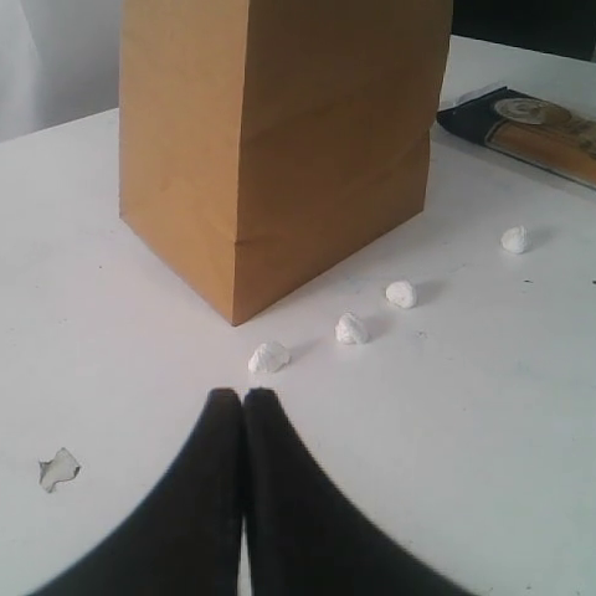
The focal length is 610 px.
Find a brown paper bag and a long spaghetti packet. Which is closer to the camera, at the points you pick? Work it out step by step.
Brown paper bag: pixel (277, 117), depth ≈ 31.9 cm
Long spaghetti packet: pixel (586, 149), depth ≈ 51.4 cm
Comparison: 31.9 < 51.4
Closer to the camera: brown paper bag
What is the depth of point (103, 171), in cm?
62.1
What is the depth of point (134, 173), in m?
0.440
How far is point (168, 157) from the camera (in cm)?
38.6
